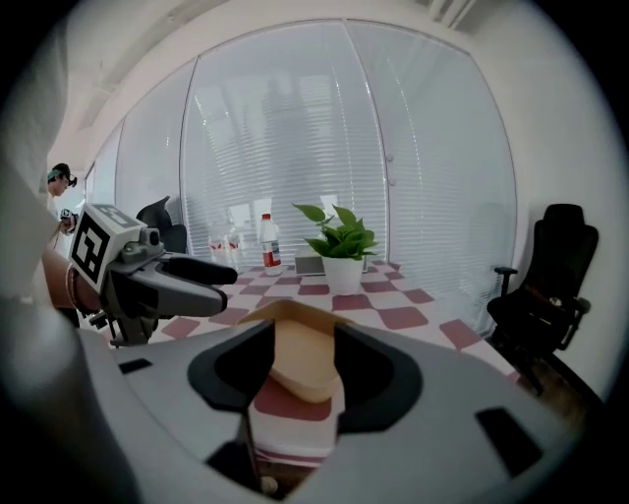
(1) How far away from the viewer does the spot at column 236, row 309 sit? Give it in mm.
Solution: About 314 millimeters.
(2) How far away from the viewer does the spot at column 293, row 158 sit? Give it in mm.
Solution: About 585 millimeters.
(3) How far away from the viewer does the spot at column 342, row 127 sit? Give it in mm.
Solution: About 529 millimeters.
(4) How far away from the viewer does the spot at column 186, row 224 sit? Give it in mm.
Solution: About 695 millimeters.
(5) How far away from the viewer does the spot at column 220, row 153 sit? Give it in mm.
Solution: About 599 millimeters.
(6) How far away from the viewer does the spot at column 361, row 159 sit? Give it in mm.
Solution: About 557 millimeters.
